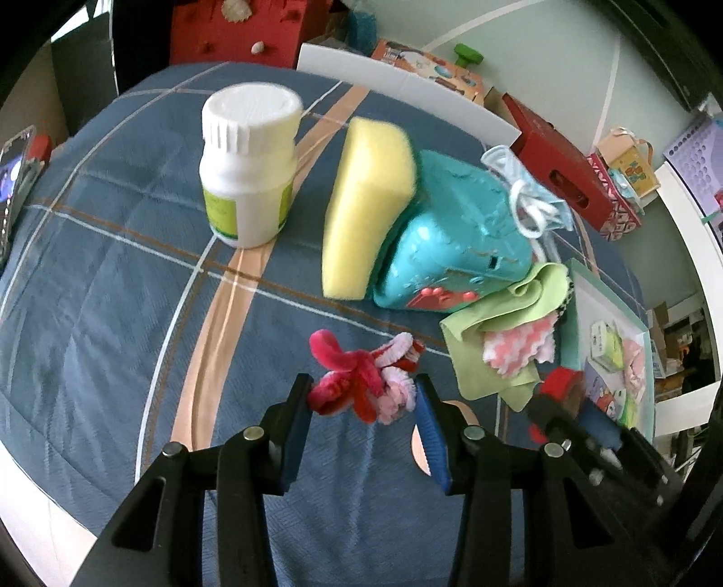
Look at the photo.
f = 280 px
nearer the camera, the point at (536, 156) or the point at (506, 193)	the point at (506, 193)
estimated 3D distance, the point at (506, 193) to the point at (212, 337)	0.197 meters
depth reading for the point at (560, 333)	0.232 meters
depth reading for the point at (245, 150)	0.102 meters
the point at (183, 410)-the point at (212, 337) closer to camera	the point at (183, 410)
